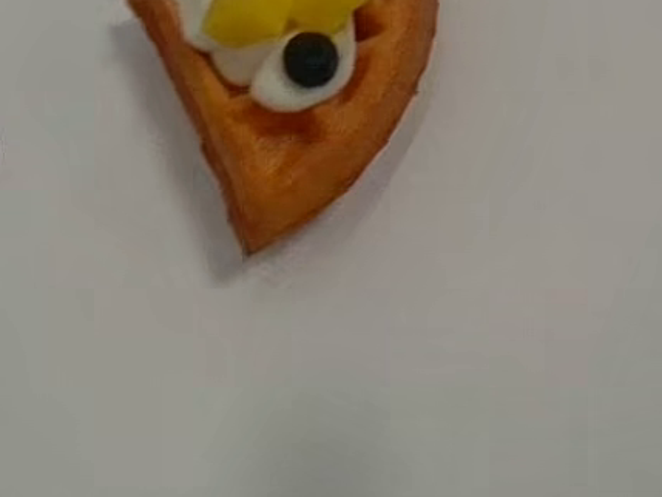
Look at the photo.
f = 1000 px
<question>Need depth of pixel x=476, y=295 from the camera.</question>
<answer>27.1 cm</answer>
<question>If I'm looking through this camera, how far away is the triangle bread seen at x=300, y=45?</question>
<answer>24.7 cm</answer>
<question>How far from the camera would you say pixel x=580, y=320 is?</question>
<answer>26.5 cm</answer>
